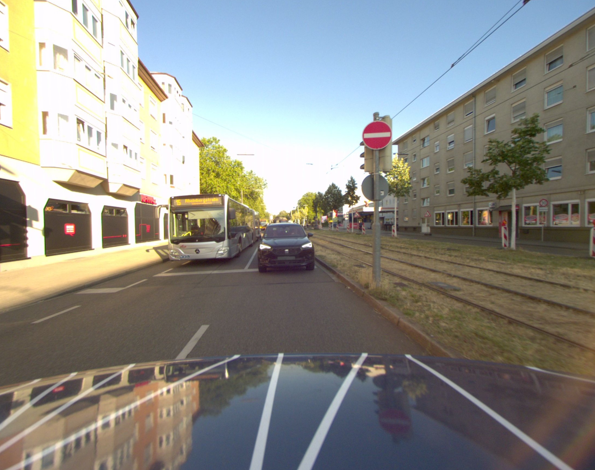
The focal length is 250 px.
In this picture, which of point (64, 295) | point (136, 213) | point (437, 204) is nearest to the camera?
point (64, 295)

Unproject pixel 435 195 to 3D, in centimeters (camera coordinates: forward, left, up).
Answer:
(3250, -1729, 507)

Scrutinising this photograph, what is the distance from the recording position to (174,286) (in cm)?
709

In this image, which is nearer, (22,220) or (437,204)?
(22,220)

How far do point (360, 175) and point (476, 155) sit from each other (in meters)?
27.3

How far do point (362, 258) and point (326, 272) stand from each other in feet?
13.7

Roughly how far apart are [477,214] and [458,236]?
3090 millimetres

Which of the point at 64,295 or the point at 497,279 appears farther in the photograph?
the point at 497,279

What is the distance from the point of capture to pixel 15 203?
8.47 metres

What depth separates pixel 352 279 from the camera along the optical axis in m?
7.20

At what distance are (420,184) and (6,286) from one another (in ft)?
129

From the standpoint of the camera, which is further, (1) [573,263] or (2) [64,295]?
(1) [573,263]

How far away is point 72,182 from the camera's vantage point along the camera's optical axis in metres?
10.4

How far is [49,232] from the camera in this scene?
10003 mm

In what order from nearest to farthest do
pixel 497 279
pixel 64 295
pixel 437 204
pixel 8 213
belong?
pixel 64 295 → pixel 497 279 → pixel 8 213 → pixel 437 204

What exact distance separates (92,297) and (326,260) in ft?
26.8

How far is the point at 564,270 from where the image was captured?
334 inches

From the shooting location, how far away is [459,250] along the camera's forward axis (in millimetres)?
14028

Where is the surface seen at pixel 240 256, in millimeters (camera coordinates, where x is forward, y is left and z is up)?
(12732, 3001, -1086)

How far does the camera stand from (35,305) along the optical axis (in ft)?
17.6

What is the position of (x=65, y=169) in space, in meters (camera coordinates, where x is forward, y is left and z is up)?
(9.73, 9.81, 2.77)

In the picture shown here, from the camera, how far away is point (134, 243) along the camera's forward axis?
16683 mm

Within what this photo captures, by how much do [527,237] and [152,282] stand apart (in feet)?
89.7
